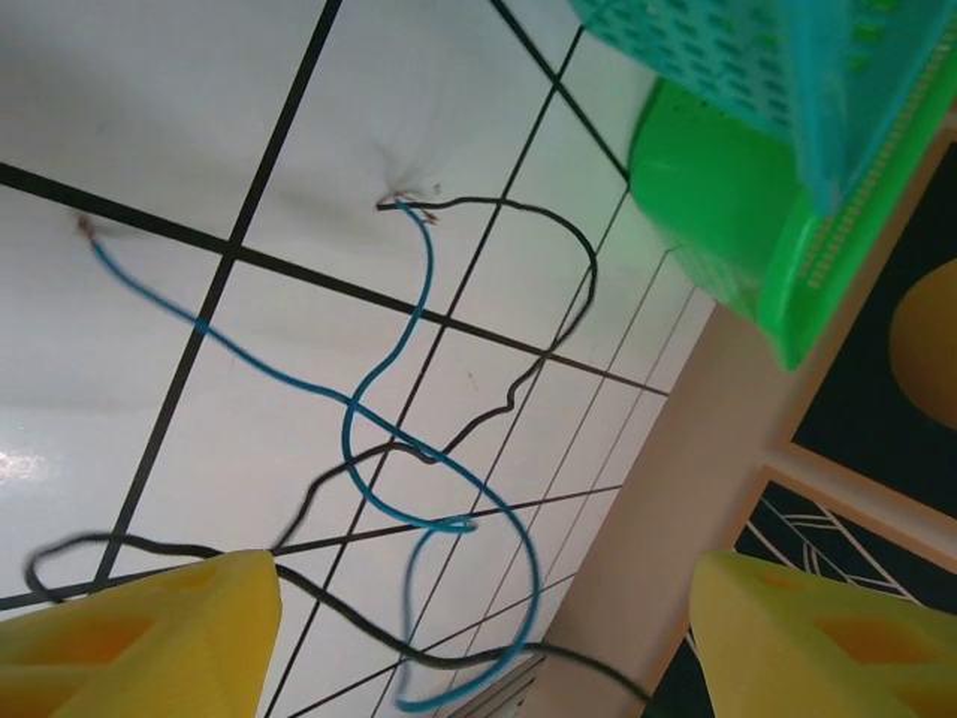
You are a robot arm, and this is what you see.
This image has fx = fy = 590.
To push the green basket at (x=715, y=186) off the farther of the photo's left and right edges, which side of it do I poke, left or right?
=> right
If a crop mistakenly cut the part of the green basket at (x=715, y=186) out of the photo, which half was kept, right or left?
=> left
